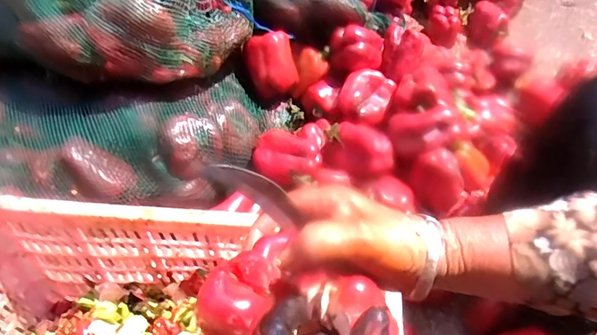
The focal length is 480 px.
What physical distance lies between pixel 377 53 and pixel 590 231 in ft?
2.009

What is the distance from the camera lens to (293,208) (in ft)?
1.117

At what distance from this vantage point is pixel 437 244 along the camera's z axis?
1.083 feet

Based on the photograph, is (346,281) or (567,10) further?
(567,10)

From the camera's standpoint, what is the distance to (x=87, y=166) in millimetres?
711

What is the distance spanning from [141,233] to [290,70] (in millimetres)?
395

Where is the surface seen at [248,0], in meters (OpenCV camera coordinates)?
(-0.084, -0.279, 0.796)

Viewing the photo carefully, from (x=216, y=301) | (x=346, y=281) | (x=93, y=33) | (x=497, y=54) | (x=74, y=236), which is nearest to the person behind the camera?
(x=216, y=301)

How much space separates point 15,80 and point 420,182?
65.7 cm

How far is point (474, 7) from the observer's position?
3.843 feet

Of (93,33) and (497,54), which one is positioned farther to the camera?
(497,54)

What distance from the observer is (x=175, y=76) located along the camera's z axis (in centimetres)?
72.5

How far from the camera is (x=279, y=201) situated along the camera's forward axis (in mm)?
337

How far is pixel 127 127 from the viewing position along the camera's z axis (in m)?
0.728

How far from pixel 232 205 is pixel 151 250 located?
0.180 metres

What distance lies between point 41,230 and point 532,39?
1.105m

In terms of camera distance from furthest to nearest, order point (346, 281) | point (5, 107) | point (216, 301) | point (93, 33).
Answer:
point (5, 107)
point (93, 33)
point (346, 281)
point (216, 301)

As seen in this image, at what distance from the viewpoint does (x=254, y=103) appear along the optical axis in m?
0.841

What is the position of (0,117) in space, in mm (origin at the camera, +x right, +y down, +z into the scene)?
(-469, -78, 750)

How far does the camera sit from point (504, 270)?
32.7 cm

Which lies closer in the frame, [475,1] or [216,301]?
[216,301]

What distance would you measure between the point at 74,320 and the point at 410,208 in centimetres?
49.5

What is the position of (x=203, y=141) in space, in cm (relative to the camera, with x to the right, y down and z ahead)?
(-14.7, -4.1, 74.2)
